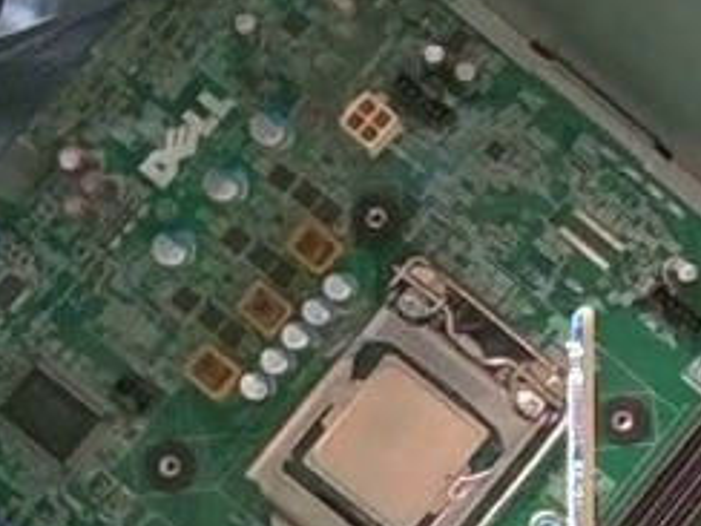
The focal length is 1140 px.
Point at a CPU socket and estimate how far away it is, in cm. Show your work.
Position in the image: (412, 438)
Edges: (324, 381), (486, 505)
Size in pixels = √((486 − 324)² + (505 − 381)²) = 204 px
Real size ≈ 4.7 cm
Depth = focal length × real size / size in pixels = 1140 × 4.7 / 204 = 26.3 cm
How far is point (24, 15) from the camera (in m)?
0.205
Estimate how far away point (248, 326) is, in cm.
26.7
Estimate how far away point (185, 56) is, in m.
0.269
